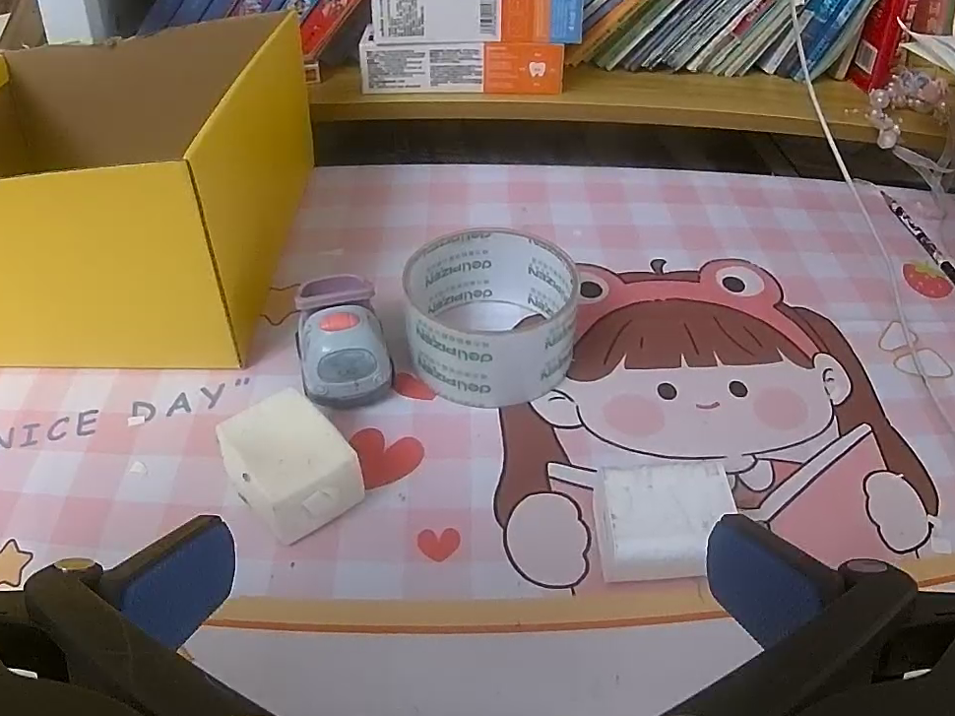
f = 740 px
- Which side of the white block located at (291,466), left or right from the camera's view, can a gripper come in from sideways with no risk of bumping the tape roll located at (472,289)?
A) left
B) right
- A)
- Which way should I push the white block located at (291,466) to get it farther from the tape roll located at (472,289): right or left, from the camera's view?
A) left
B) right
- A)
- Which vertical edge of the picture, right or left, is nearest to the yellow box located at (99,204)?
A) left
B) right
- A)
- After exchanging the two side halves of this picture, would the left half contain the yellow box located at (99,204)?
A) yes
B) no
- B)
